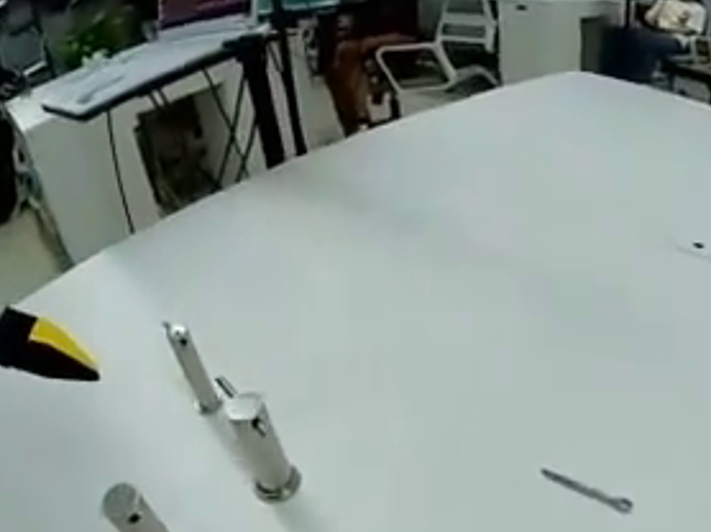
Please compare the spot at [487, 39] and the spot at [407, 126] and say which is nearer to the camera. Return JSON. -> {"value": "spot at [407, 126]"}
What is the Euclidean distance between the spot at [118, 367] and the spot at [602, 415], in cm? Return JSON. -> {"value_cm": 34.5}
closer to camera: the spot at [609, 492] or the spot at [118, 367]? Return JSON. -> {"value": "spot at [609, 492]"}
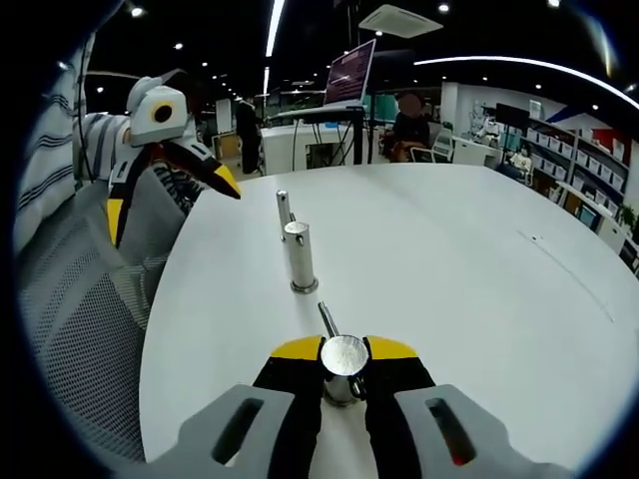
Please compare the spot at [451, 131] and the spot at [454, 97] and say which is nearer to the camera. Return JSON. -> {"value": "spot at [451, 131]"}
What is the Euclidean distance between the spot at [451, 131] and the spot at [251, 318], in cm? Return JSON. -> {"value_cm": 393.7}
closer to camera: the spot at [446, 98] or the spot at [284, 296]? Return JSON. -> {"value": "spot at [284, 296]"}
